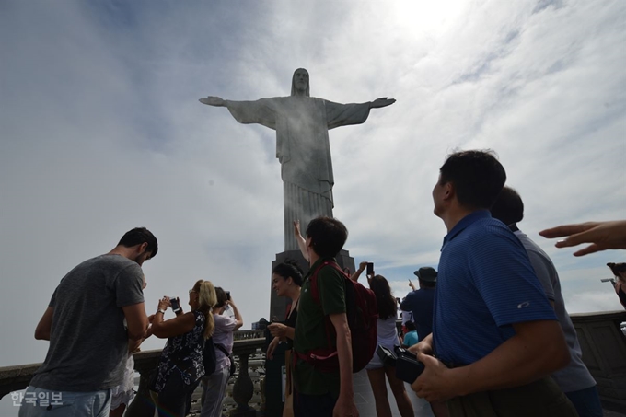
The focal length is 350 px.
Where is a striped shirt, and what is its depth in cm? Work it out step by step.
Location: (482, 289)
Edges: (469, 363), (495, 221)
Apparent size = sqrt((495 - 469)**2 + (363 - 221)**2) = 144 px
Actual size ~ 40.4 cm
Depth = focal length * actual size / apparent size = 350 * 40.4 / 144 = 98.2 cm
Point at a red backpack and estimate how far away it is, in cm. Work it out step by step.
Location: (355, 322)
Edges: (338, 368), (352, 280)
Apparent size = sqrt((352 - 338)**2 + (368 - 280)**2) = 89 px
Actual size ~ 40.3 cm
Depth = focal length * actual size / apparent size = 350 * 40.3 / 89 = 158.5 cm
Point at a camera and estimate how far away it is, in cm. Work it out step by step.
Location: (401, 363)
Edges: (378, 347), (419, 375)
Apparent size = sqrt((419 - 378)**2 + (375 - 347)**2) = 50 px
Actual size ~ 15.3 cm
Depth = focal length * actual size / apparent size = 350 * 15.3 / 50 = 107.1 cm
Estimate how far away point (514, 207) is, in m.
1.620
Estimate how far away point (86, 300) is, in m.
1.569
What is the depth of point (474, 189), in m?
1.162
